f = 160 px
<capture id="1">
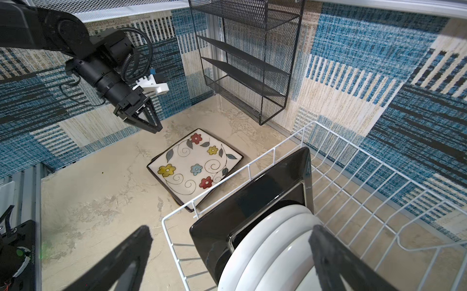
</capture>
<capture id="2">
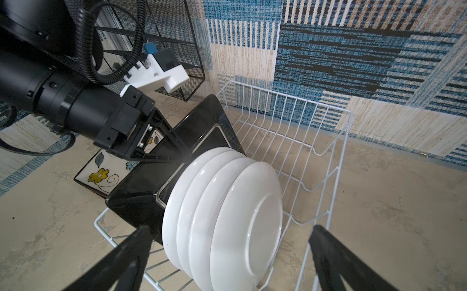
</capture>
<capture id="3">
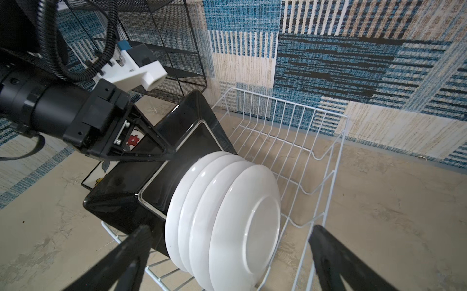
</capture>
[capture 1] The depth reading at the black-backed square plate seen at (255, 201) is twenty-two centimetres.
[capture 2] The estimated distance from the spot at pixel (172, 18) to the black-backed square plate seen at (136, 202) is fifty-four centimetres.
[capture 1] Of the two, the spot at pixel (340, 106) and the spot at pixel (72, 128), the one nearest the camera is the spot at pixel (340, 106).
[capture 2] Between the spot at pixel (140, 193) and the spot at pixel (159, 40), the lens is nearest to the spot at pixel (140, 193).
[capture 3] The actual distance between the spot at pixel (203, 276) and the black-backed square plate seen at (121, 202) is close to fourteen centimetres.
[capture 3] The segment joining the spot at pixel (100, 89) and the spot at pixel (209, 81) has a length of fifty centimetres.
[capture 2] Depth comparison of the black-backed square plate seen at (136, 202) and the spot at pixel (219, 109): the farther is the spot at pixel (219, 109).
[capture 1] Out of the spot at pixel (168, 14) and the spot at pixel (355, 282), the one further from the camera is the spot at pixel (168, 14).
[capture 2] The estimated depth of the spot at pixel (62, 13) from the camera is thirteen centimetres.
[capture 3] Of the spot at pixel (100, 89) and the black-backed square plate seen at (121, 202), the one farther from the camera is the black-backed square plate seen at (121, 202).
